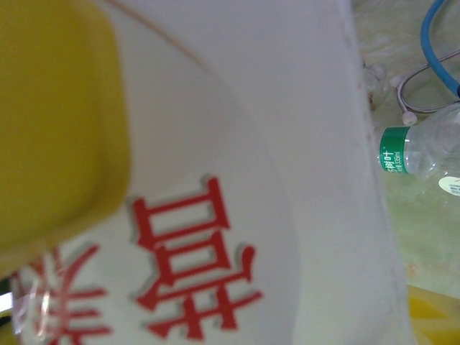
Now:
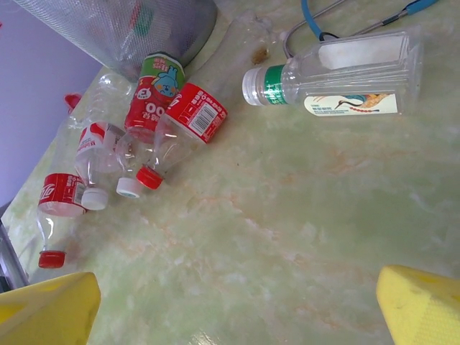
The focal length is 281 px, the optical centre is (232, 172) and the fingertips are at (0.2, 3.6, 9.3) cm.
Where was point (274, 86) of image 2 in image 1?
[394, 154]
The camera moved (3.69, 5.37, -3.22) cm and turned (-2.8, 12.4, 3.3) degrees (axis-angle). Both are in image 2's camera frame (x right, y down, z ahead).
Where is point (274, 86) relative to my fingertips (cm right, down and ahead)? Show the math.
In image 1: (394, 154)
Lens distortion: small
With the camera's turn undone = (394, 154) rotated by (2.8, -12.4, -3.3) degrees = (320, 136)
Shift in y = 136 - 86 = 50 px
Pixels from centre = 136 - 172 = -36 px
Depth = (focal length · move down - pixels from centre · move ahead) / shift = (281 · 5.37 - (-36) · (-3.22)) / 50 = (1508.97 - 115.92) / 50 = 1393.05 / 50 = 27.9 cm
Right of the camera ≈ 4.3 cm
Down from the camera ≈ -8.6 cm
Offset = (right, down, depth) - fingertips = (4.3, -8.6, 27.9) - (0.2, 3.6, 9.3) = (4.1, -12.2, 18.6) cm
Between the fingers? no
